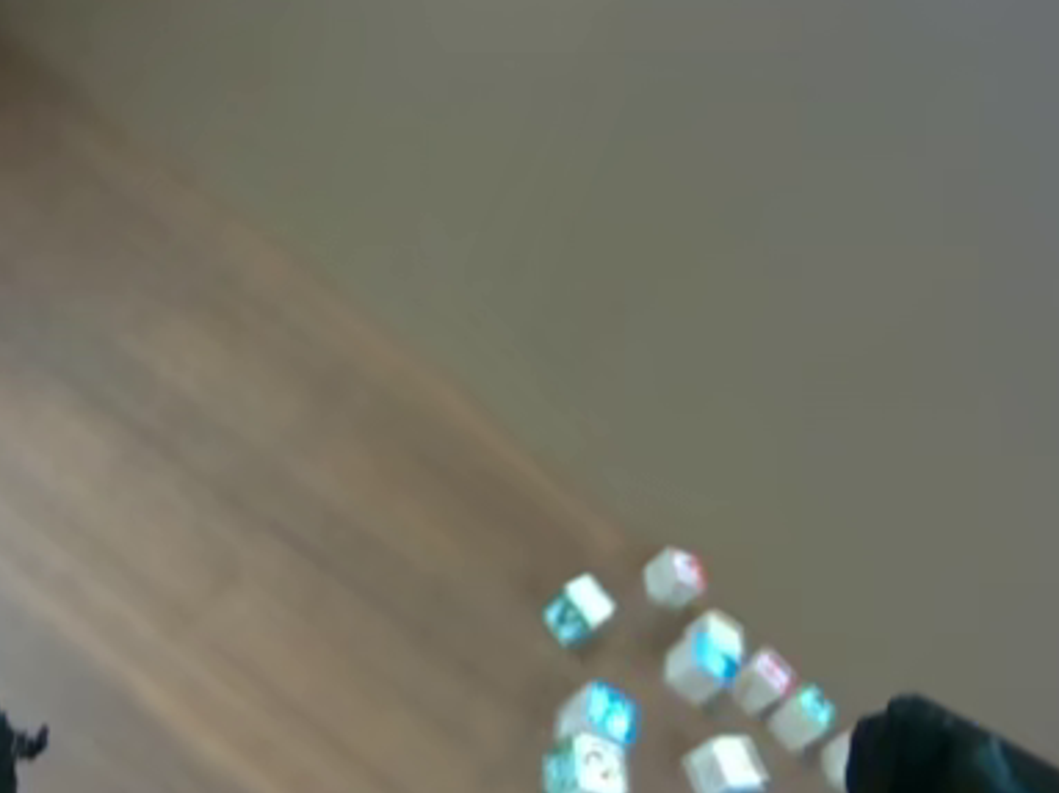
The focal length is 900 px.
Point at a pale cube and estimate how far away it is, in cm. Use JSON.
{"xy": [728, 772], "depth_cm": 54.1}
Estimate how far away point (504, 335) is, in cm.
68.1
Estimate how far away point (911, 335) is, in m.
0.58
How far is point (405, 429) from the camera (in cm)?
64.4
